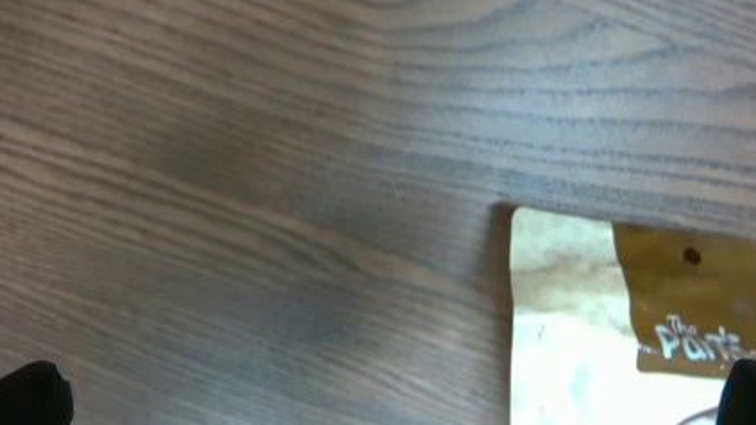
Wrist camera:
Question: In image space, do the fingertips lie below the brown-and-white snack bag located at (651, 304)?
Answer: Yes.

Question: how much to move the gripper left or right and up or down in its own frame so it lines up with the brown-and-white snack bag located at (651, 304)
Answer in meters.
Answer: Right 0.114 m, down 0.077 m.

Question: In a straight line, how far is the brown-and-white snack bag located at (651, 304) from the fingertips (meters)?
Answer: 0.186 m.

